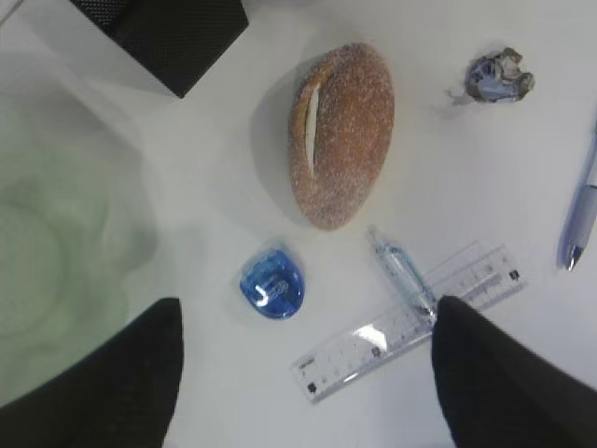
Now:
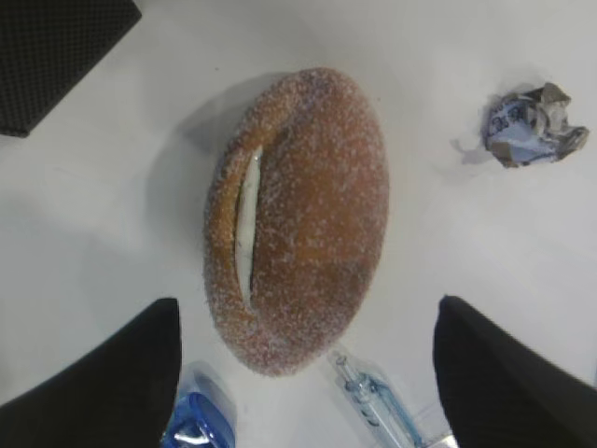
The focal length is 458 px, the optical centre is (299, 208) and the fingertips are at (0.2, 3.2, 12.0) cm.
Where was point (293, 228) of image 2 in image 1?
[337, 122]
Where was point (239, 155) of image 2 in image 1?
[307, 87]
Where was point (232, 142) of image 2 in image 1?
[303, 82]
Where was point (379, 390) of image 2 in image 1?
[397, 252]
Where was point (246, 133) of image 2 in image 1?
[311, 76]
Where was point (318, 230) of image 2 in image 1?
[350, 122]
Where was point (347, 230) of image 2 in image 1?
[367, 123]
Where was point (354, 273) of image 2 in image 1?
[371, 148]
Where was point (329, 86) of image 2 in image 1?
[358, 49]
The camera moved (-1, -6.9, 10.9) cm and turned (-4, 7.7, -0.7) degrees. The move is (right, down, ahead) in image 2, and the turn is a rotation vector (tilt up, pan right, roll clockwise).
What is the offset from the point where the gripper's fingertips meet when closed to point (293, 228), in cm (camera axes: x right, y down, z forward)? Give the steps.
Same point in image 1: (337, 122)
Lens distortion: small
Corrected for the turn = (337, 122) rotated by (4, -7.7, 0.7) degrees = (277, 89)
Shift in y = 89 - 228 = -139 px
Pixels from centre = 89 - 208 = -119 px
Depth = (focal length × move down - pixels from centre × move ahead) / shift = (458 × (-6.9) - (-119) × 10.9) / (-139) = (-3160.2 - (-1297.1)) / (-139) = -1863.1 / (-139) = 13.4 cm
Right of the camera = (x - centre x) × depth / focal length = (293 - 299) × 13.4 / 458 = -0.2 cm
Down from the camera = (y - centre y) × depth / focal length = (228 - 208) × 13.4 / 458 = 0.6 cm
From the fingertips = (right, down, depth) - fingertips = (-0.2, 0.6, 13.4) - (0.2, 3.2, 12.0) = (-0.4, -2.6, 1.4) cm
Is that point where the fingertips would close? no
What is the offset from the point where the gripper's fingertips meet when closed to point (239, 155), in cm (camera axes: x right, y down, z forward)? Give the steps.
Same point in image 1: (307, 87)
Lens distortion: small
Corrected for the turn = (307, 87) rotated by (4, -7.7, 0.7) degrees = (246, 51)
Shift in y = 51 - 155 = -104 px
Pixels from centre = 51 - 208 = -157 px
Depth = (focal length × move down - pixels from centre × move ahead) / shift = (458 × (-6.9) - (-157) × 10.9) / (-104) = (-3160.2 - (-1711.3)) / (-104) = -1448.9 / (-104) = 13.9 cm
Right of the camera = (x - centre x) × depth / focal length = (239 - 299) × 13.9 / 458 = -1.8 cm
Down from the camera = (y - centre y) × depth / focal length = (155 - 208) × 13.9 / 458 = -1.6 cm
From the fingertips = (right, down, depth) - fingertips = (-1.8, -1.6, 13.9) - (0.2, 3.2, 12.0) = (-2.0, -4.8, 1.9) cm
Is that point where the fingertips would close? no
